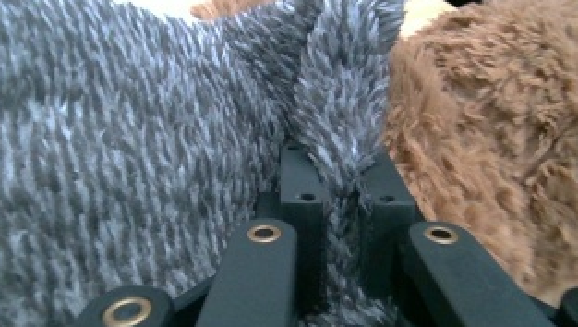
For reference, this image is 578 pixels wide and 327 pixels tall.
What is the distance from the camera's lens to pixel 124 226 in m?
0.110

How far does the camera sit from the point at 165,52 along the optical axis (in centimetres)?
14.4

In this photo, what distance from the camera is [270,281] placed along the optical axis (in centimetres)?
6.5

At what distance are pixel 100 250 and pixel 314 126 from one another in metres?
0.066

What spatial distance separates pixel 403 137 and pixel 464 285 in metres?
0.086

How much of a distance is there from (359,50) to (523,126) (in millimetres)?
81

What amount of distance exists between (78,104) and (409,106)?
110mm

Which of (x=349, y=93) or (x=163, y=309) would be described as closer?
(x=163, y=309)

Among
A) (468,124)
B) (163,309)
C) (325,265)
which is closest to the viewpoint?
(163,309)

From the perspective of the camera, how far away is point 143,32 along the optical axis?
0.143m

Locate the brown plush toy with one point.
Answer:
(505, 133)

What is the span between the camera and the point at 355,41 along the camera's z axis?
0.341 ft

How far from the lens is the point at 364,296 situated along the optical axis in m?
0.085

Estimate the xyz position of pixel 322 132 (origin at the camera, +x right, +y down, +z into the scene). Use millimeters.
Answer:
(8, -8, 99)

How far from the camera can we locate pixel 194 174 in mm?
121

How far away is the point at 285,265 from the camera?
68 mm

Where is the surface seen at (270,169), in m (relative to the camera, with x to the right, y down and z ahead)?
(-0.006, 0.002, 0.128)

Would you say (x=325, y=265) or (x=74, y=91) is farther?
(x=74, y=91)
